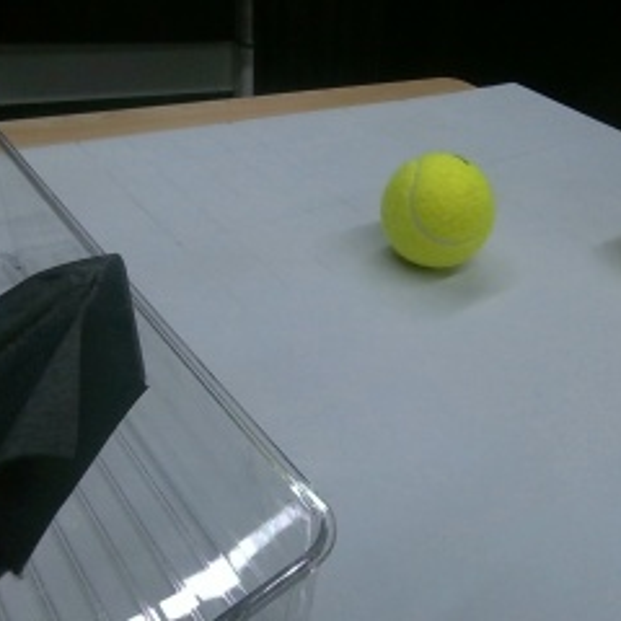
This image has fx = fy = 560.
Q: Looking at the picture, what's the actual width of the tennis ball at pixel [438, 197]? In inches, please. Tell me briefly.
A: About 2.5 inches.
Q: I want the one farther from the camera, the tennis ball at pixel [438, 197] or the box. Tell me briefly.
A: The tennis ball is farther.
